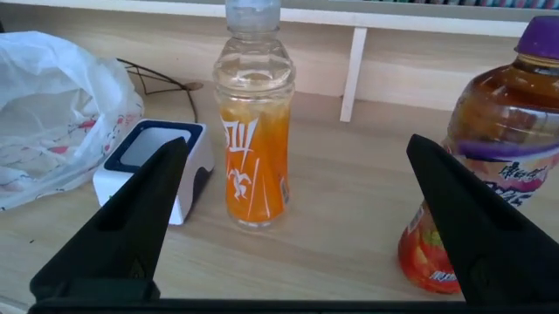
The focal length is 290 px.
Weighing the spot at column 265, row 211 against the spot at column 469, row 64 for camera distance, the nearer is the spot at column 265, row 211.
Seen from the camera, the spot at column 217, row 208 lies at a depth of 34 cm.
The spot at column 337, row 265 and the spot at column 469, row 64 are 43 cm apart.
